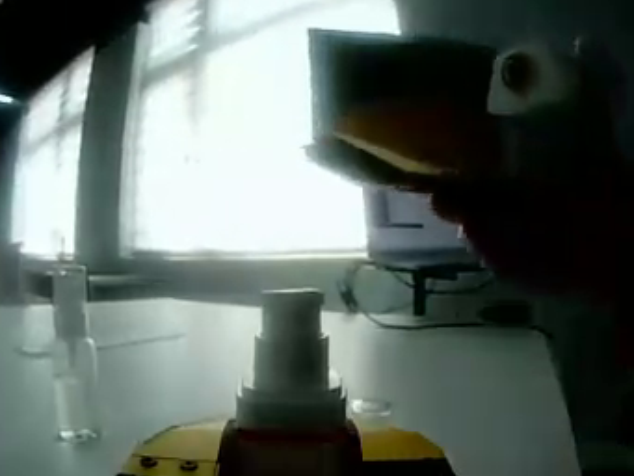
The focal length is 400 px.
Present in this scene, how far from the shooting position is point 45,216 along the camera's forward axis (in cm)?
277.5

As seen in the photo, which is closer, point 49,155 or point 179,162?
point 179,162

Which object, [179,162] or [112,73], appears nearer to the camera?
[179,162]

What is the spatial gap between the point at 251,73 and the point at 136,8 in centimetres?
151.0

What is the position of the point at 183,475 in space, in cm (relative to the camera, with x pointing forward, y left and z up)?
(7.2, 2.8, -5.2)

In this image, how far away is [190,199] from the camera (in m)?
1.984

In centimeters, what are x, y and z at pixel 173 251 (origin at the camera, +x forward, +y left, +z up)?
(201.1, 75.7, -7.0)

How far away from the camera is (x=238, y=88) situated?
189.0cm

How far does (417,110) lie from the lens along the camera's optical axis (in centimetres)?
13.7

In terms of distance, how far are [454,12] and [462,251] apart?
2.978 feet

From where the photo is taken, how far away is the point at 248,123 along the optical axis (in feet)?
6.026

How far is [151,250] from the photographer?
2.098m

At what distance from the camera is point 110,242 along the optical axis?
2.268 m

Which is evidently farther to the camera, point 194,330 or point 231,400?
point 194,330

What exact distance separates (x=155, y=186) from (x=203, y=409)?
2.061m

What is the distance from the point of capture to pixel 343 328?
766 mm

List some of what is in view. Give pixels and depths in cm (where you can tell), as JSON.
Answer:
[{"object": "white pump bottle", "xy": [289, 380], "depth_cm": 9.3}, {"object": "monitor", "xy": [417, 222], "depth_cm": 109.0}, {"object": "small clear cover", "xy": [370, 408]}]

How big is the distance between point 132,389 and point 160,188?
1.946 meters
